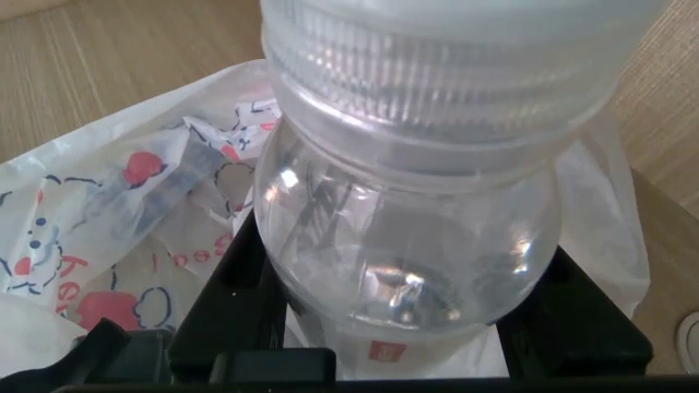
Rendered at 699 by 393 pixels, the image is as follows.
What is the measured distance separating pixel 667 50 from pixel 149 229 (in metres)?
0.367

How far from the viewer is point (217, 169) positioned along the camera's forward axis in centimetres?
27.3

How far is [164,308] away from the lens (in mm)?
226

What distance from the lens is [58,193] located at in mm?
211

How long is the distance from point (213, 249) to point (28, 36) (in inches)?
12.35

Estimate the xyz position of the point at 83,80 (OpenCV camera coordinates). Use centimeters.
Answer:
(-24.1, -10.4, 31.9)

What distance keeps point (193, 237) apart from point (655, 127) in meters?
0.350

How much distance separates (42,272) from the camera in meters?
0.193

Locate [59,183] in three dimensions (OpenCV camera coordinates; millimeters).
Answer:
(-174, -6, 211)

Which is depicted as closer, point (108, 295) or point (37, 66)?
point (108, 295)

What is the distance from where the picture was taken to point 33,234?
19.6 cm

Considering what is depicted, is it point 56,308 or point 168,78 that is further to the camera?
point 168,78

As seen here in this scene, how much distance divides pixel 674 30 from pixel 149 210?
0.362 m

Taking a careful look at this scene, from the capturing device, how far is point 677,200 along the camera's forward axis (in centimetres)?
28.2

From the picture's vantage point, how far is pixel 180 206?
0.254 meters

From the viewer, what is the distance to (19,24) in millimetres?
360

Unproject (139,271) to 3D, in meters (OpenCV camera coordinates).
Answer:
(-0.140, 0.051, 0.236)

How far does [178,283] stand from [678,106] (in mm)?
365

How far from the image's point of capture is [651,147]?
279 millimetres

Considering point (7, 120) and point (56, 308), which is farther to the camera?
point (7, 120)

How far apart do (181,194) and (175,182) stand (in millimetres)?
11
